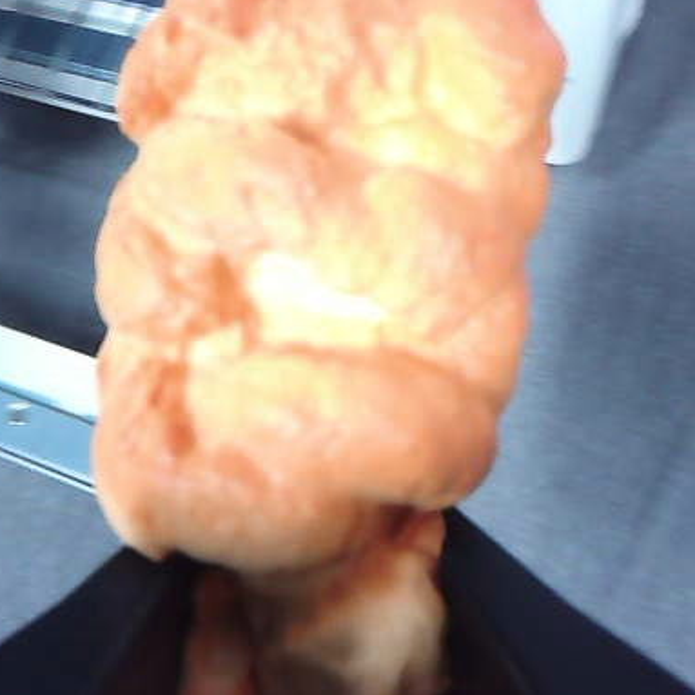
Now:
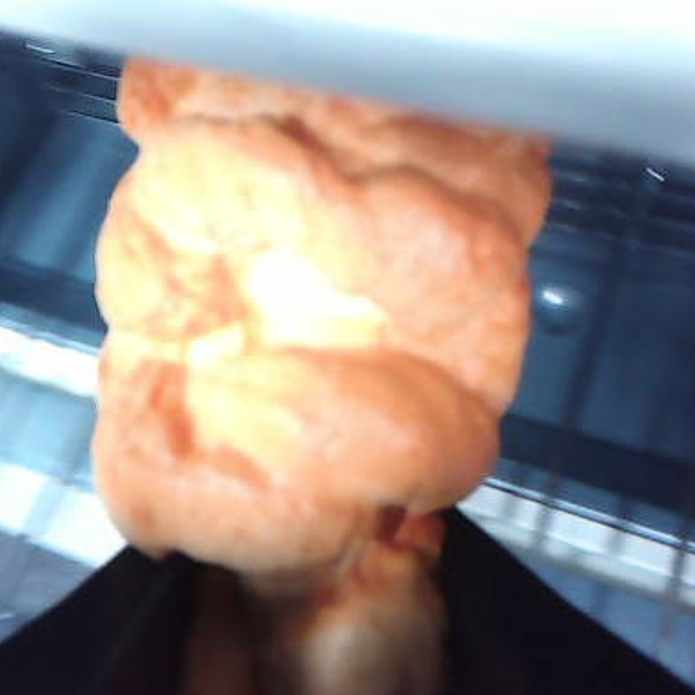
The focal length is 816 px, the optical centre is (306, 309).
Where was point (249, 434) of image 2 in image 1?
moved
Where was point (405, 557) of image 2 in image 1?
moved
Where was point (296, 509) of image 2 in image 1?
moved
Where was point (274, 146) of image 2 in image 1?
moved
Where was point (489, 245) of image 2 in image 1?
moved
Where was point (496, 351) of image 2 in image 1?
moved
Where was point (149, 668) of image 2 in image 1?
on the gripper
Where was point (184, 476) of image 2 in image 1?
moved
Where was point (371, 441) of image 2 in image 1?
moved
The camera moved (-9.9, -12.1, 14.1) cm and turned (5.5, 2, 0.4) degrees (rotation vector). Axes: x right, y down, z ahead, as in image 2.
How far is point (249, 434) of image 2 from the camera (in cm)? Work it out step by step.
Match in image 1: it moved, so can't triangulate
Estimated depth ~ 8.0 cm
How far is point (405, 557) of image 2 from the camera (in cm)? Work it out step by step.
Match in image 1: it moved, so can't triangulate
Estimated depth ~ 8.8 cm
